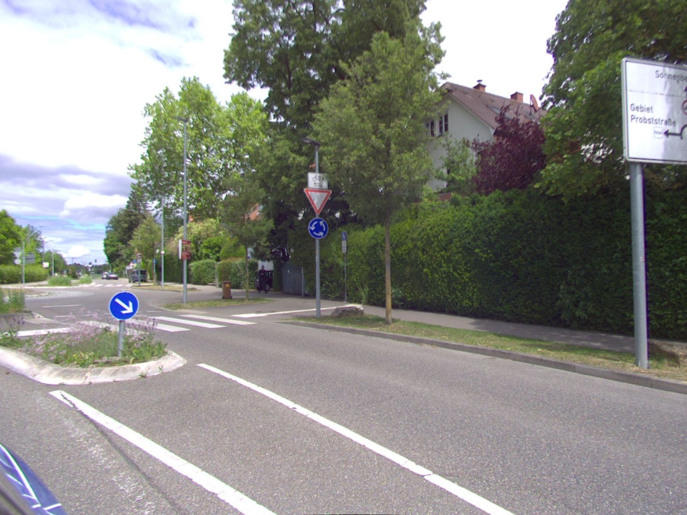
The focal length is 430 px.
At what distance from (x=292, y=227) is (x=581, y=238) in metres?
18.0

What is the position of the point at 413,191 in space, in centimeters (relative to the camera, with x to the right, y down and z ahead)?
(182, -167, 1110)

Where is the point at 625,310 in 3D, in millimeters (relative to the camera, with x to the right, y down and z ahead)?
(6401, 1171, 9503)

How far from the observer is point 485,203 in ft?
43.9

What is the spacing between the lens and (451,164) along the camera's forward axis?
17080 mm

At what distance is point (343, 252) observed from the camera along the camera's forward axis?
65.4 ft

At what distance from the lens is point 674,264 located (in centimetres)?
862

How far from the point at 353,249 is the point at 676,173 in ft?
41.9

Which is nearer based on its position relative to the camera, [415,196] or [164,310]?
[415,196]

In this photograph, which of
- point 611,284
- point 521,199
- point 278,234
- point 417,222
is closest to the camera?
point 611,284

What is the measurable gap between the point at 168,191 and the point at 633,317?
164 feet

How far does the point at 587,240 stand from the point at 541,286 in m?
1.65

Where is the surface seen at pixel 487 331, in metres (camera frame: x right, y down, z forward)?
(3.64, 1.81, 10.70)

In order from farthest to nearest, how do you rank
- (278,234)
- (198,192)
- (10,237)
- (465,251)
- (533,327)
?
(10,237) → (198,192) → (278,234) → (465,251) → (533,327)

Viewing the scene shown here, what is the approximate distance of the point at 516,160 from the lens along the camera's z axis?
1453 cm

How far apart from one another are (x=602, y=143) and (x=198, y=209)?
145ft

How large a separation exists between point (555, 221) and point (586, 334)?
9.29 ft

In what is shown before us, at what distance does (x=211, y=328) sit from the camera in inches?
450

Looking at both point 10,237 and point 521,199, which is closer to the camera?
point 521,199

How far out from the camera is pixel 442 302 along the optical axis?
1431 centimetres

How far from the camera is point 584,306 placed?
10148mm

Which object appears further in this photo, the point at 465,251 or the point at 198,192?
the point at 198,192

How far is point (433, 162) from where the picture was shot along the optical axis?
9977 millimetres
